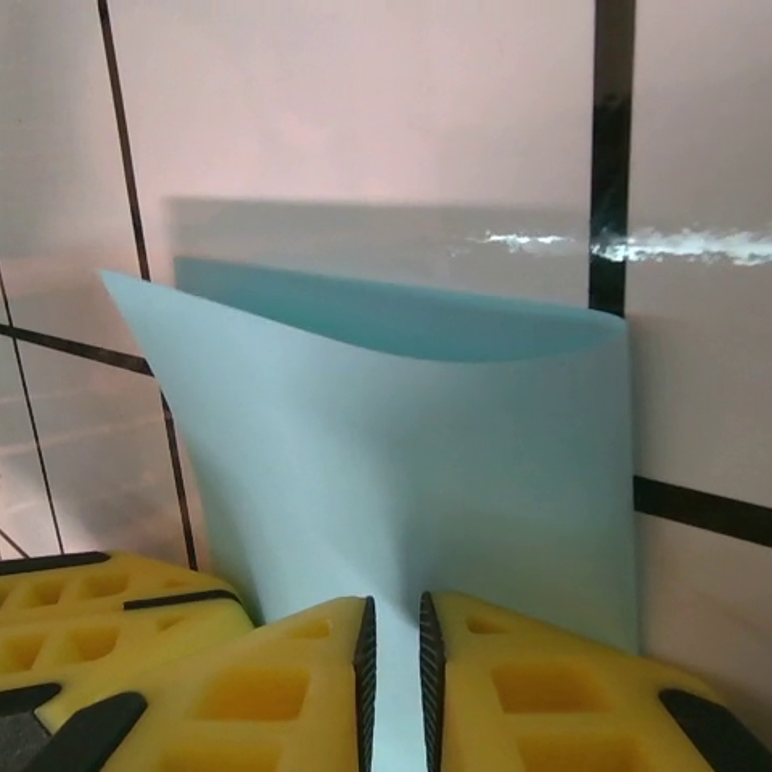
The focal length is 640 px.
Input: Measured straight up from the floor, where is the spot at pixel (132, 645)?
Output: 25 mm
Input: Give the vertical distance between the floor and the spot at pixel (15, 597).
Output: 35 mm
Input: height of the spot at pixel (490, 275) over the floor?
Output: 0 mm
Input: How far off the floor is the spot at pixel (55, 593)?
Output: 27 mm
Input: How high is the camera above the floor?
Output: 62 mm
